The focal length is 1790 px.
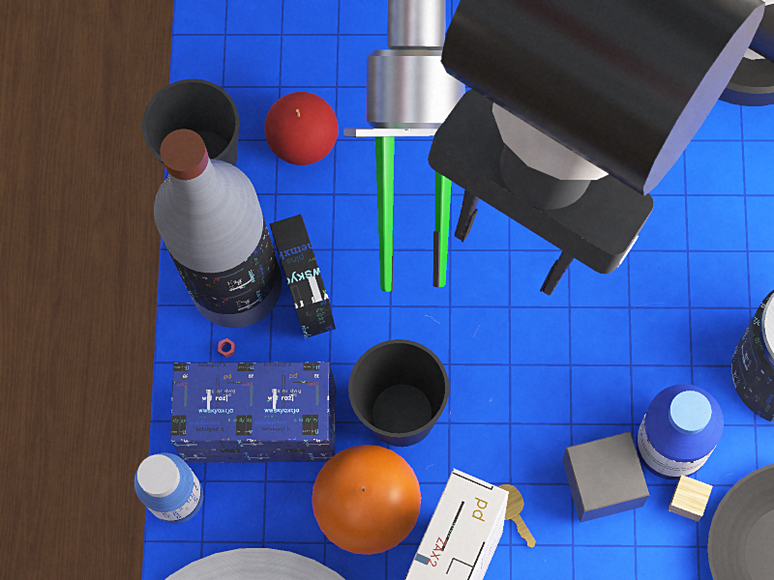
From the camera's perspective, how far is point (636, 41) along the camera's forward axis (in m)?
0.80

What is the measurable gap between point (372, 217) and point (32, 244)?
0.86 meters

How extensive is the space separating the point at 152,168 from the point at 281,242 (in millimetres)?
899

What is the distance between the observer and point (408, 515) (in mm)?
1356

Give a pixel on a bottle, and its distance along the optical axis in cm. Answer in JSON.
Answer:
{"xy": [168, 488], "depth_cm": 133.5}

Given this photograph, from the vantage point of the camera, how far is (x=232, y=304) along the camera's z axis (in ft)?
4.61

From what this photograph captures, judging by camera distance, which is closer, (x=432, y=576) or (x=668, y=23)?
(x=668, y=23)

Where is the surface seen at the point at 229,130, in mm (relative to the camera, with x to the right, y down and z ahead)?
(-130, -132, 1483)

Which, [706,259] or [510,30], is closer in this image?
[510,30]

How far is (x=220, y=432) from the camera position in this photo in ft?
4.45

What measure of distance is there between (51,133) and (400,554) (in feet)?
3.46

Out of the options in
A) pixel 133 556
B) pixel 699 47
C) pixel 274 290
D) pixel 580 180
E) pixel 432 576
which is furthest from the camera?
pixel 133 556

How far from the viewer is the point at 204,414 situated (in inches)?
53.61

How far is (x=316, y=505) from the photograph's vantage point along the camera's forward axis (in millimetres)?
1363

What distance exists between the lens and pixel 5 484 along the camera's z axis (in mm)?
2146

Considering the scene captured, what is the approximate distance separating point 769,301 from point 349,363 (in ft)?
1.13

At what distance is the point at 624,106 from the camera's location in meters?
0.81

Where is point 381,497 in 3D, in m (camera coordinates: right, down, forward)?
(-0.004, 0.156, 1.344)
